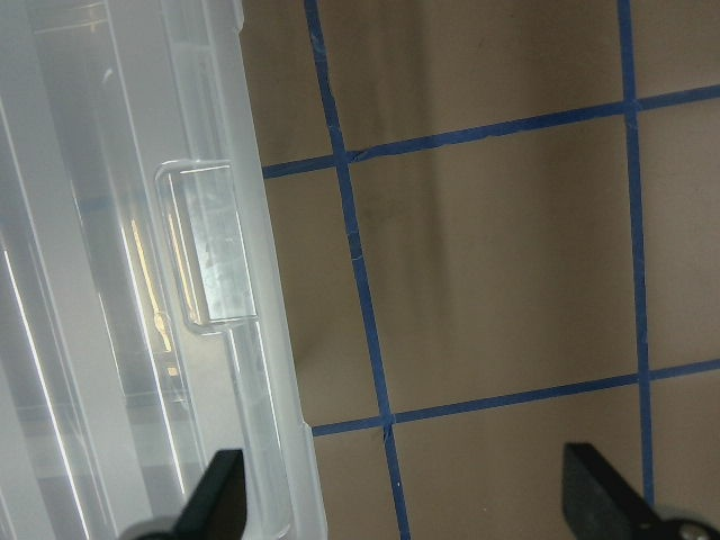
**Question:** Depth to the spot at pixel (350, 374), please. Give it in mm. Leave out the unit.
**Answer:** 472

**Question:** how far the spot at pixel (506, 280) from the spot at pixel (362, 159)
Give it in mm. Leave out the unit.
**Answer:** 162

**Question:** Find the real distance, not the image one, between the spot at pixel (546, 467) and the spot at pixel (444, 232). Give it in mm. Leave out the unit.
**Answer:** 249

**Question:** the depth at the spot at pixel (574, 72), in mm? Leave out the unit.
**Answer:** 415

**Question:** Depth reading at the spot at pixel (362, 159), in mm? Leave out the unit.
**Answer:** 429

